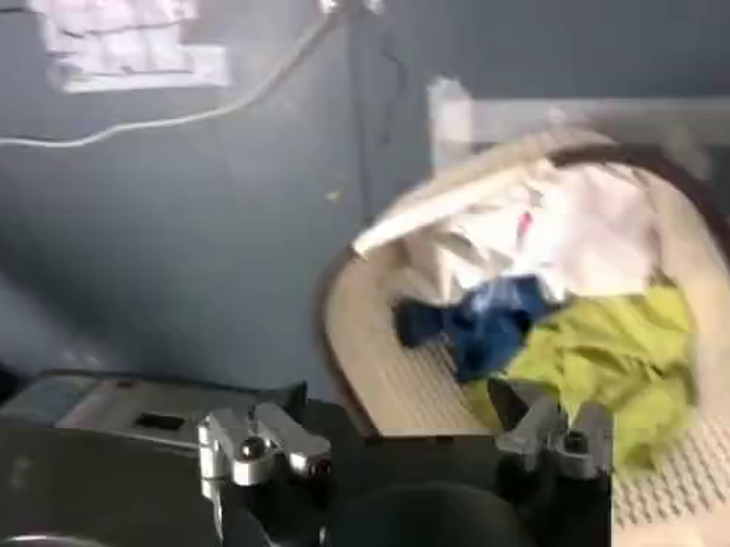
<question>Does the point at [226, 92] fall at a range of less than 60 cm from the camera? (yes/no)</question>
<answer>yes</answer>
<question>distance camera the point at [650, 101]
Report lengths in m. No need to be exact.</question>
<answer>The point at [650, 101] has a depth from the camera of 0.31 m.</answer>
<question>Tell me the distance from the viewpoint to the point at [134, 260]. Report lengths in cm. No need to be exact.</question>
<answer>The point at [134, 260] has a depth from the camera of 48 cm.</answer>
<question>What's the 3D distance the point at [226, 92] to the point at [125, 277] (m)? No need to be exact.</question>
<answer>The actual distance between the point at [226, 92] and the point at [125, 277] is close to 0.23 m.</answer>
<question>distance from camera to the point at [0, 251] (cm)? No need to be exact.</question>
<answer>The z-distance from the camera to the point at [0, 251] is 53 cm.</answer>
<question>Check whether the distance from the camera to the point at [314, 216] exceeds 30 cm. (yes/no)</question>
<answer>yes</answer>
